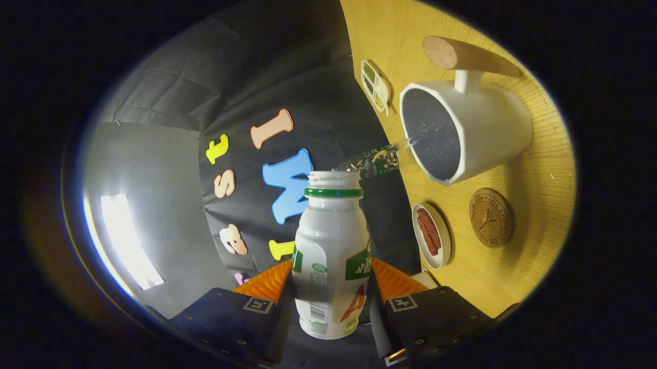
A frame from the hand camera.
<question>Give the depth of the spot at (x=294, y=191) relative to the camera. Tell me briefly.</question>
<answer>In camera coordinates, the spot at (x=294, y=191) has a depth of 0.833 meters.</answer>
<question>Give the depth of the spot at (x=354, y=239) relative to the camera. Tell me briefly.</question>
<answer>In camera coordinates, the spot at (x=354, y=239) has a depth of 0.100 meters.</answer>
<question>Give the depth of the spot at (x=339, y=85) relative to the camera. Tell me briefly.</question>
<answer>In camera coordinates, the spot at (x=339, y=85) has a depth of 0.776 meters.</answer>
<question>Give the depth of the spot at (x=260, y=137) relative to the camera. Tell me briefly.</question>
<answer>In camera coordinates, the spot at (x=260, y=137) has a depth of 0.891 meters.</answer>
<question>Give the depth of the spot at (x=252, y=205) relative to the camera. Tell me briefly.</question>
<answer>In camera coordinates, the spot at (x=252, y=205) has a depth of 0.894 meters.</answer>
